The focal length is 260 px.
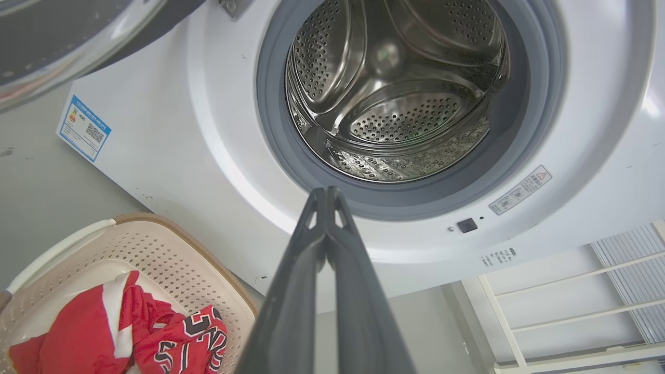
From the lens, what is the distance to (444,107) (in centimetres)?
67.3

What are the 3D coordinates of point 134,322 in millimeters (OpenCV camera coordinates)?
(-275, 198, 351)

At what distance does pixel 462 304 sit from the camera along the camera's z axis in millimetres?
1572

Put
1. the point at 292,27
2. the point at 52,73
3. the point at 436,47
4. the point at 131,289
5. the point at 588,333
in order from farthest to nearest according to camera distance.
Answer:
1. the point at 588,333
2. the point at 436,47
3. the point at 131,289
4. the point at 292,27
5. the point at 52,73

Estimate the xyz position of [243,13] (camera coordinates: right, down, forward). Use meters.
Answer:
(-0.095, -0.185, 0.277)

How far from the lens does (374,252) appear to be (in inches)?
17.45

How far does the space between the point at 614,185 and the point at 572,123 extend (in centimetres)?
9.5

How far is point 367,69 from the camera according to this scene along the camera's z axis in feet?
2.112

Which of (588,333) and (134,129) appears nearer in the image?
(134,129)

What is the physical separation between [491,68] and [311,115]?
0.467 metres

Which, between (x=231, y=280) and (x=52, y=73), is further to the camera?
(x=231, y=280)

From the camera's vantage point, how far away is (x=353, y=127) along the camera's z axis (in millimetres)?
746

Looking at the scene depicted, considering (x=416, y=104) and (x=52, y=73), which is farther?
(x=416, y=104)

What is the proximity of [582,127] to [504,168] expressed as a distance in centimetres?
8.8

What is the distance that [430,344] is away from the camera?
1096mm

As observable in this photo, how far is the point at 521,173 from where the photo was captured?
32.1 cm

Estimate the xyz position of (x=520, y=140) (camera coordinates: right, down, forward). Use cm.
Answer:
(22.3, -4.8, 29.5)

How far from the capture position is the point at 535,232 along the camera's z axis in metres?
0.345

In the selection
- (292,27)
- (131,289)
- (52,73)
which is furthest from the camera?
(131,289)

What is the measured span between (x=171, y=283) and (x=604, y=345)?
269.6cm

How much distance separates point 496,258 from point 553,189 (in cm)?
12.9

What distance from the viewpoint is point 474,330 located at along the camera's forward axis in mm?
1506

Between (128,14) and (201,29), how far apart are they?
20.8 cm
